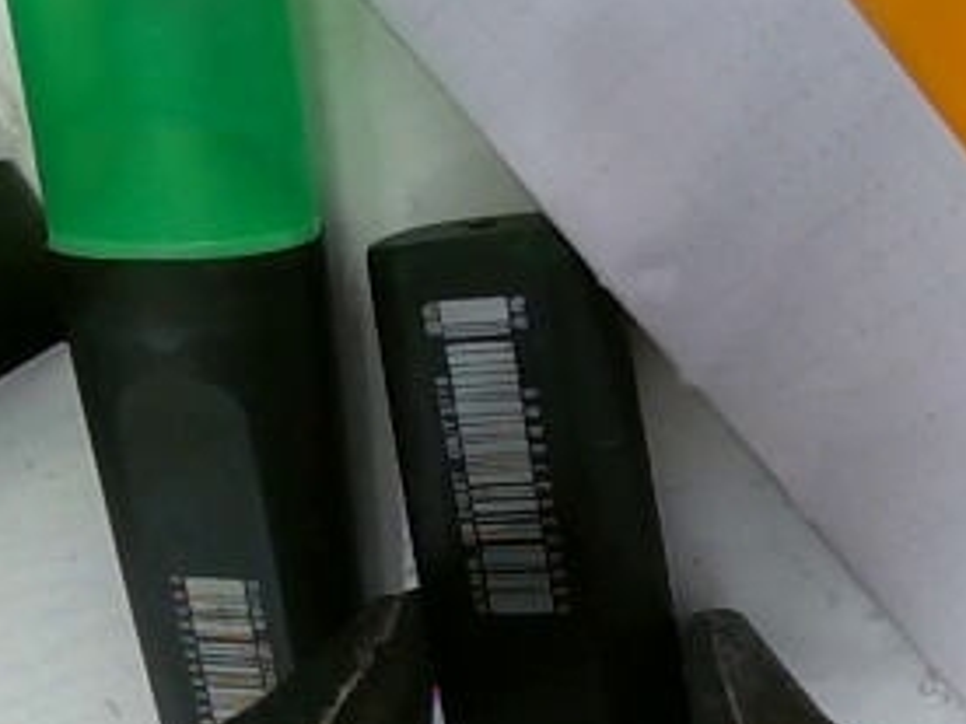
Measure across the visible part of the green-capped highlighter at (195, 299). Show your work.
Physical size ≈ 2.4 cm
Edges: (68, 323), (323, 276)
Apparent size = √((323 − 68)² + (323 − 276)²) = 259 px
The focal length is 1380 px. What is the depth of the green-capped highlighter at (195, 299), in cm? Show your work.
Distance = focal length × physical size / apparent size = 1380 × 2.4 / 259 = 12.8 cm
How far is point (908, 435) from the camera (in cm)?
13.8
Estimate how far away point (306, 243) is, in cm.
13.2
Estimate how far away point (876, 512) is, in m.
0.14
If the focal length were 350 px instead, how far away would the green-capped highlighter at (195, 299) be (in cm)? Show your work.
Distance = focal length × physical size / apparent size = 350 × 2.4 / 259 = 3.2 cm
